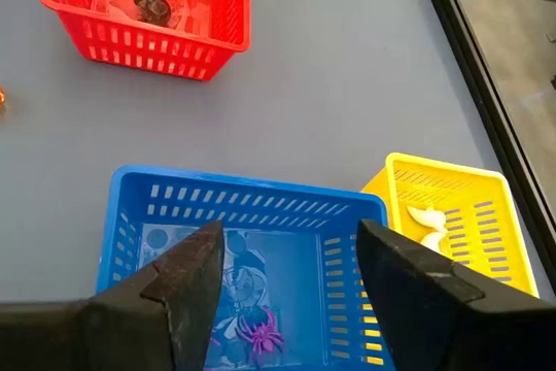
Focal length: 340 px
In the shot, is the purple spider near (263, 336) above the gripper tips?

no

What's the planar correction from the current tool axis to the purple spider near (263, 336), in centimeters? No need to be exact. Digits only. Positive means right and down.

-1, 10

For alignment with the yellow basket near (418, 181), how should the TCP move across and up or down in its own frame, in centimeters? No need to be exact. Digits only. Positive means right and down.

11, 3

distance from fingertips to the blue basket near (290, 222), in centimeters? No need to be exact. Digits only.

11

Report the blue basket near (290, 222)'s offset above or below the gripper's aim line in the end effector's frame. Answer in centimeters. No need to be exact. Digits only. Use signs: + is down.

4

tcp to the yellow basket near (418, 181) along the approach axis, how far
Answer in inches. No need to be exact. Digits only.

5

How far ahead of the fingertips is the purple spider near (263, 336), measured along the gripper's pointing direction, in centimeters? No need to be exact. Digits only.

6

